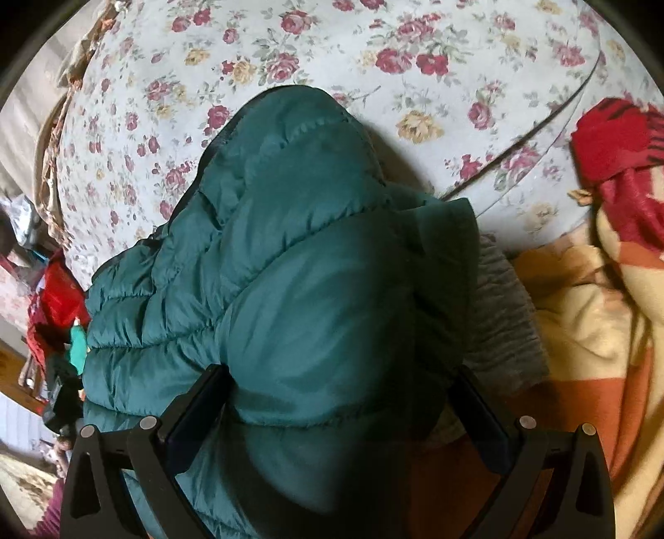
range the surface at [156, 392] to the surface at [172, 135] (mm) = 238
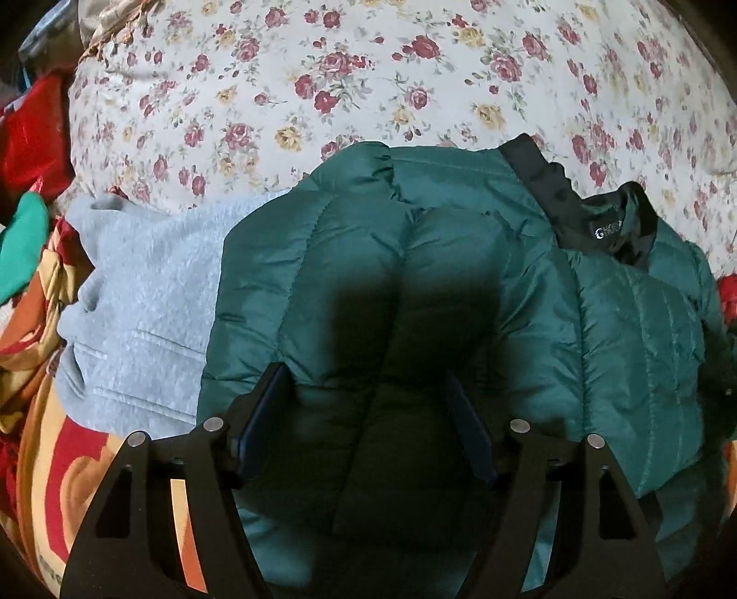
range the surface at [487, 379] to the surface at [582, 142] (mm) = 241
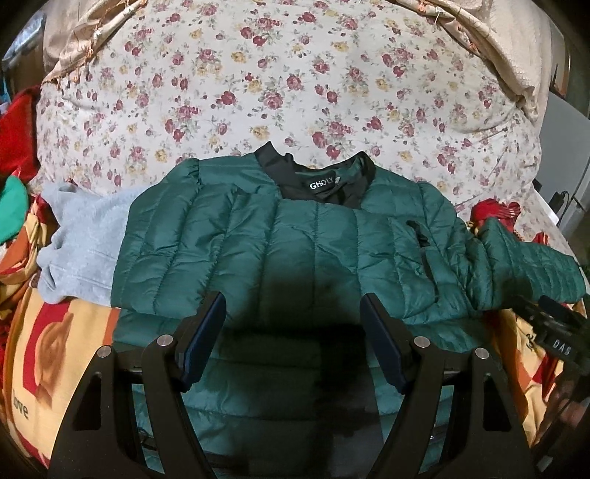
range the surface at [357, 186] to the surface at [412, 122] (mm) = 211
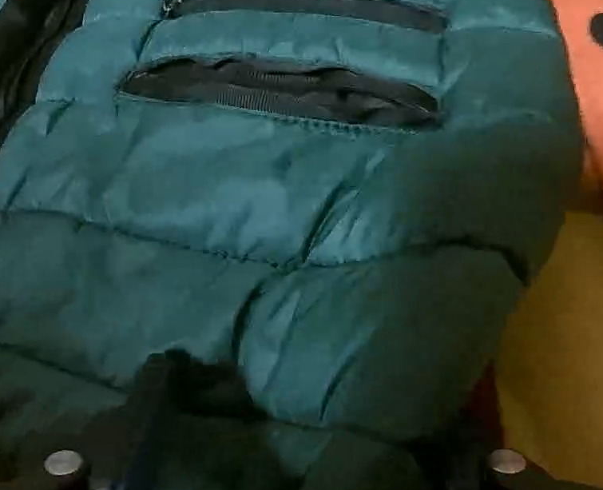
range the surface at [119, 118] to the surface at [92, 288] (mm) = 60
